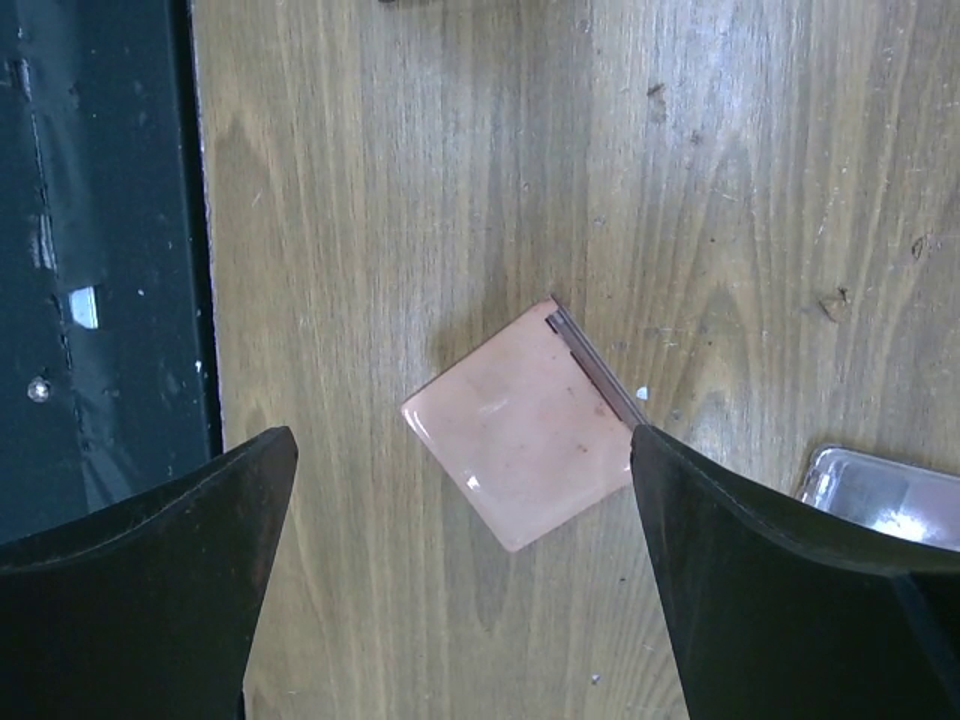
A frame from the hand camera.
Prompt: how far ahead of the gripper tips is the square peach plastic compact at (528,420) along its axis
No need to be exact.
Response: 0.03 m

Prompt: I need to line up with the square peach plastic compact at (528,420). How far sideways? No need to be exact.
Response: right 0.02 m

